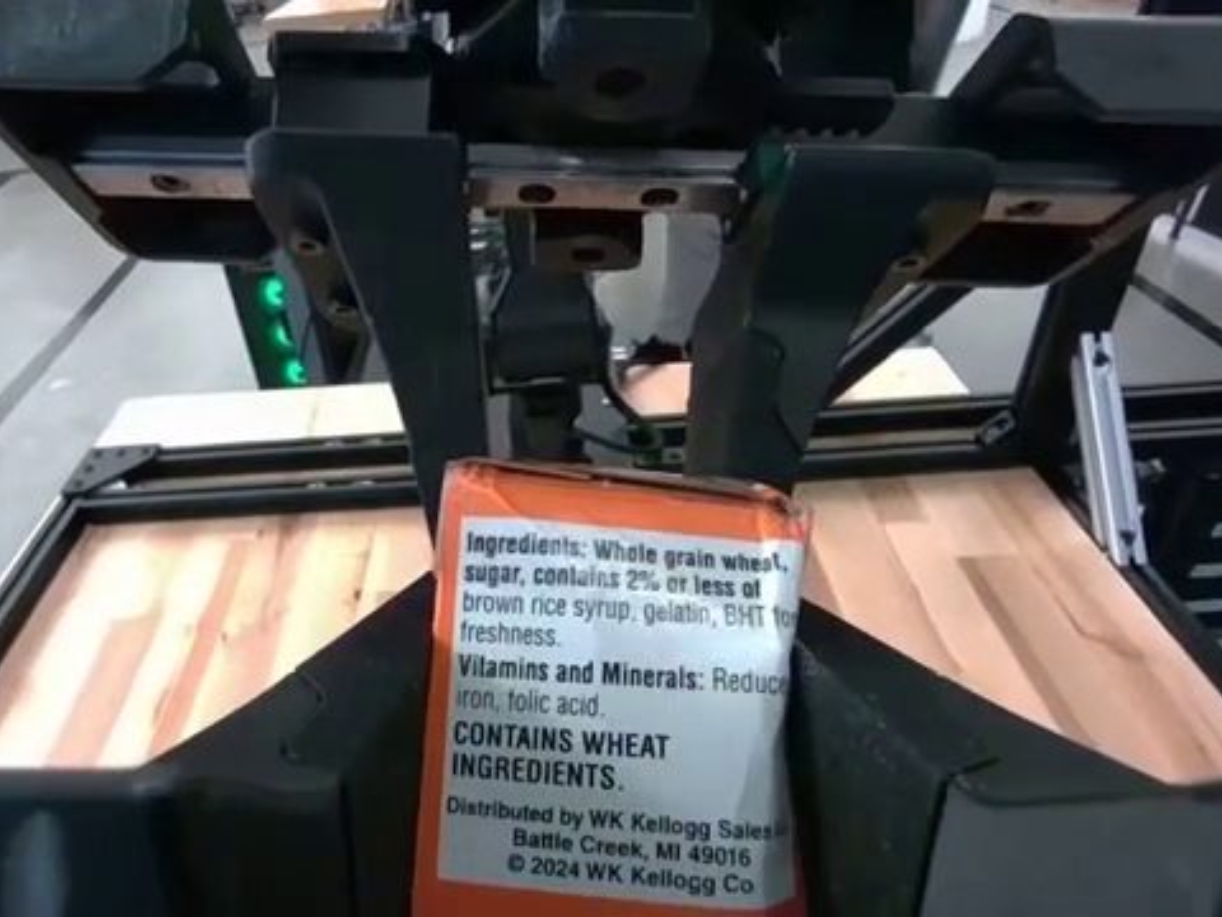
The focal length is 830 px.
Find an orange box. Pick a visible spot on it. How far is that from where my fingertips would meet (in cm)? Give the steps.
Where the fingertips would meet: pixel (601, 610), depth ≈ 11.0 cm
Orange box: pixel (607, 785), depth ≈ 7.9 cm
Ahead = object depth - fingertip depth = 7.9 - 11.0 = -3.1 cm
Right of the fingertips ≈ -0.2 cm
Down from the fingertips ≈ 1.2 cm
Straight-line distance = sqrt(ahead^2 + right^2 + down^2) = sqrt((-3.1)^2 + (-0.2)^2 + 1.2^2) = 3.3 cm
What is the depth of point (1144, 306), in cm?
261.3
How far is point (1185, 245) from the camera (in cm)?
294.5
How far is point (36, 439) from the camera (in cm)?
245.9
